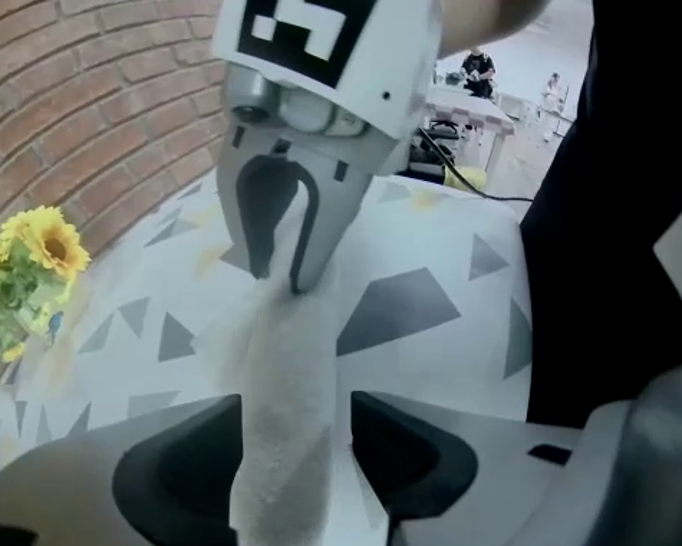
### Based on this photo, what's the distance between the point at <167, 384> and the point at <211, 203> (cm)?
Roughly 30.7 cm.

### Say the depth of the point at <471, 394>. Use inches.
Roughly 5.2 in.

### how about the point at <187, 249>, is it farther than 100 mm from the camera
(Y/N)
Y.

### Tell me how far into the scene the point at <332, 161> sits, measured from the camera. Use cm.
Roughly 10.9 cm.

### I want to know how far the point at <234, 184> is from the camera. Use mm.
Roughly 128 mm.

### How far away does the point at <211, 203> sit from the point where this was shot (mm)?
Roughly 329 mm.

